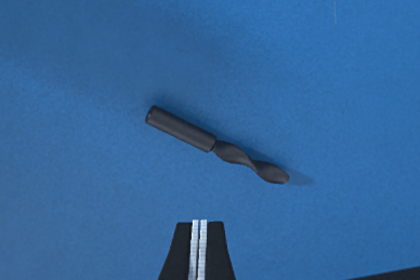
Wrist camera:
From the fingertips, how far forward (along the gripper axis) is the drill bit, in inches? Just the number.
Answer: 3.7
